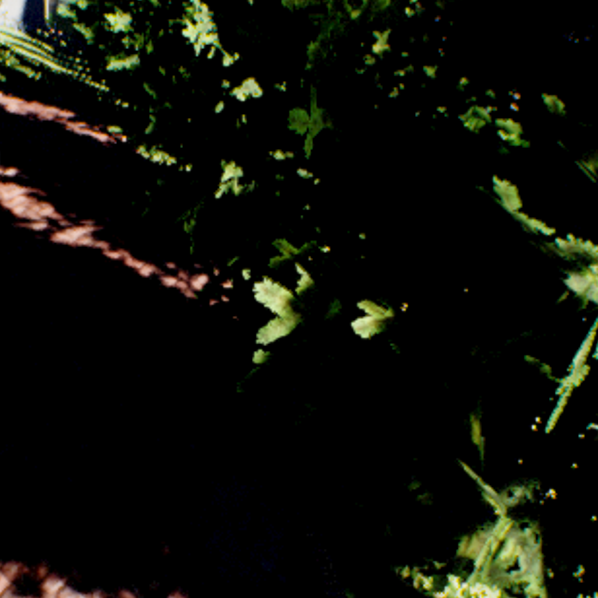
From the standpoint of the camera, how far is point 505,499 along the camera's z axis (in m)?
3.66

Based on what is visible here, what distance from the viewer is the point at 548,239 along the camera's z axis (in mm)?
3903

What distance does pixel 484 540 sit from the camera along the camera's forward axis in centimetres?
347

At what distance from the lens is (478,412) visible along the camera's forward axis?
2799 mm

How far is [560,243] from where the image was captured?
278cm
